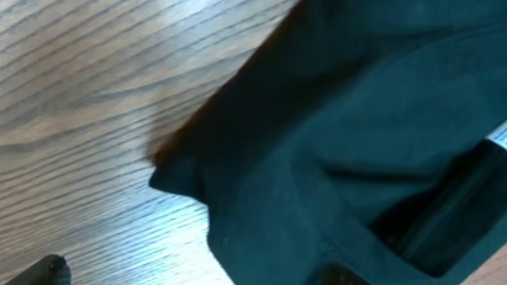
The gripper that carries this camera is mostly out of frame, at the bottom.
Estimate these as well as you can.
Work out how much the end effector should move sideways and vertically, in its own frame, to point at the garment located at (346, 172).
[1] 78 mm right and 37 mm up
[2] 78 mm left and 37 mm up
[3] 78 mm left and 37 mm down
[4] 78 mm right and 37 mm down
4
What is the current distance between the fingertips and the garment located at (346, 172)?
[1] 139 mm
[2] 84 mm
1
